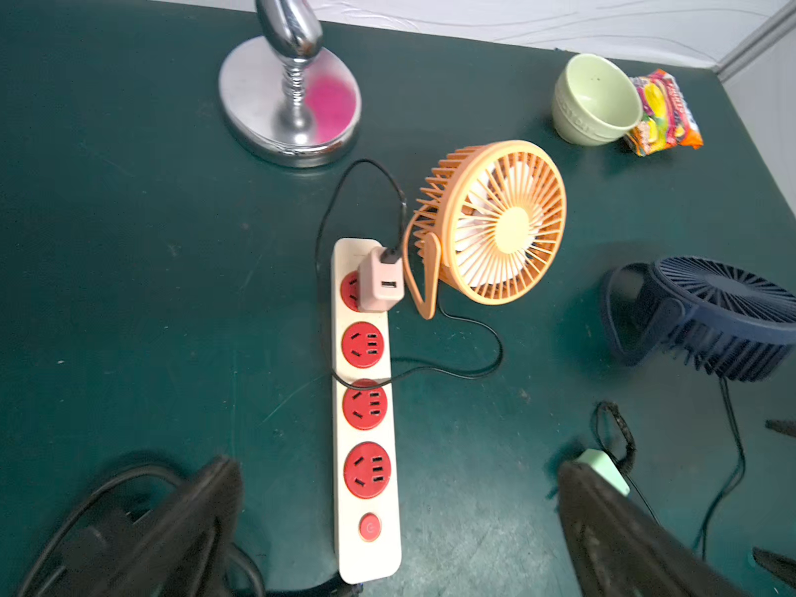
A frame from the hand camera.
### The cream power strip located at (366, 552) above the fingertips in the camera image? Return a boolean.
False

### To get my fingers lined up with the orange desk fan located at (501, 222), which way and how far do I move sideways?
3.2 inches right

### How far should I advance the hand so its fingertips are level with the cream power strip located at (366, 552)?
2.7 inches

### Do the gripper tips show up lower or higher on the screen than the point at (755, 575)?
Higher

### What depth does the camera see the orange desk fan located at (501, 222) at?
10.7 inches

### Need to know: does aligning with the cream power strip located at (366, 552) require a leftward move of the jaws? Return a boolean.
True

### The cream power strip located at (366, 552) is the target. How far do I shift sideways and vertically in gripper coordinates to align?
0.9 inches left, 6.8 inches down

